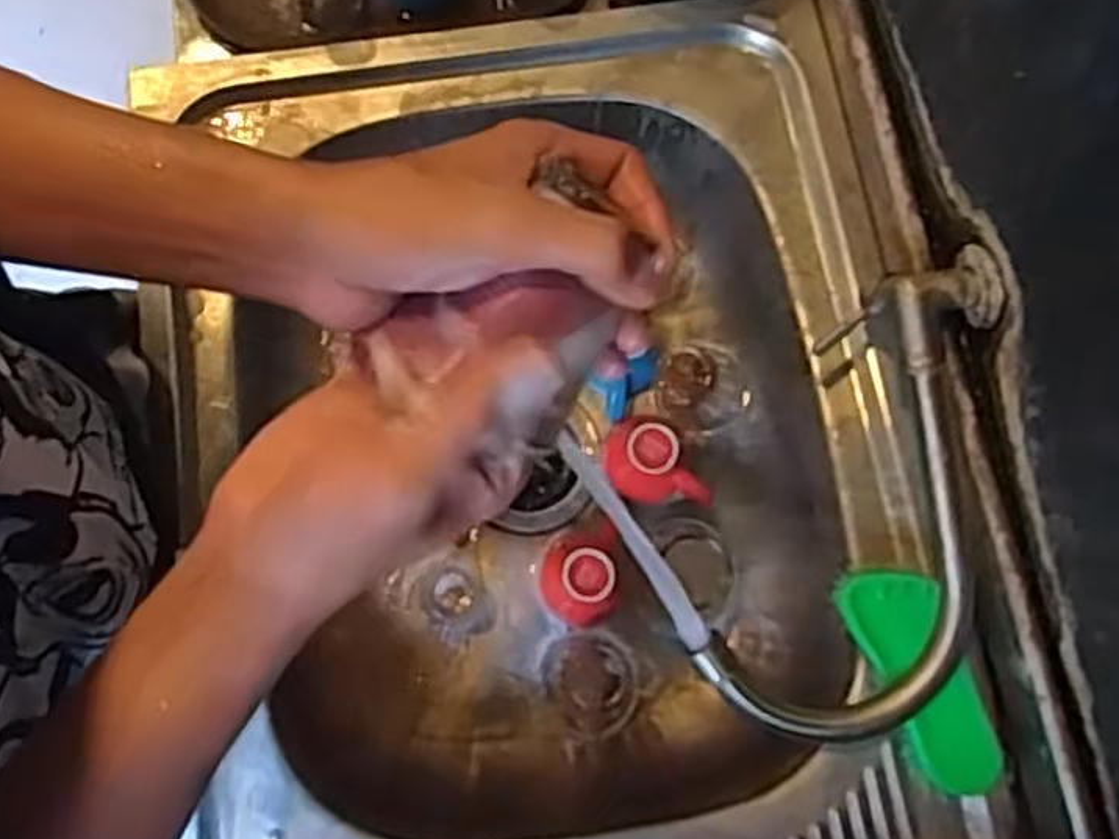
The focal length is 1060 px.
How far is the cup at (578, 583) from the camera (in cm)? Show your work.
Opposite edges: (577, 536), (577, 630)
Real size ≈ 6.4 cm
Size in pixels = 630 − 536 = 94 px
Distance = focal length × real size / size in pixels = 1060 × 6.4 / 94 = 72.2 cm
